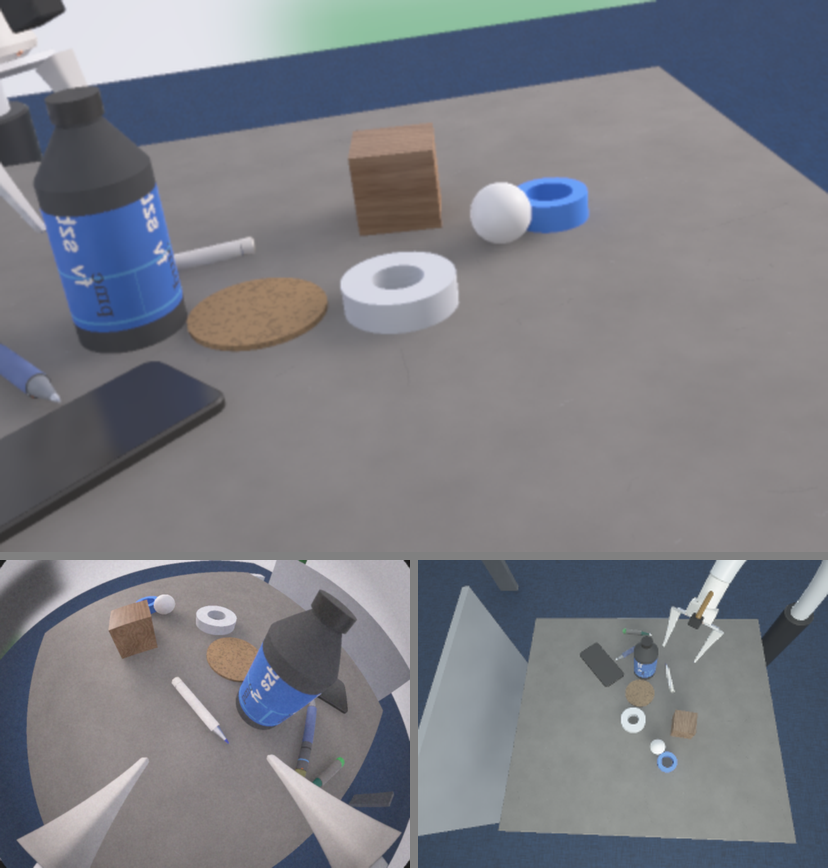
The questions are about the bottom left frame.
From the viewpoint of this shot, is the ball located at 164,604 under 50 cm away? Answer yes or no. yes
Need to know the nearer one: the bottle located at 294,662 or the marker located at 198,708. the bottle
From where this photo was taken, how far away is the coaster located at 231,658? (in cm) 21.0 cm
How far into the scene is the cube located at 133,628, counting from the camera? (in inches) 6.5 in
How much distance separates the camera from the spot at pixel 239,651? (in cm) 21.8 cm
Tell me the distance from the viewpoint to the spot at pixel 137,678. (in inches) 7.5 in
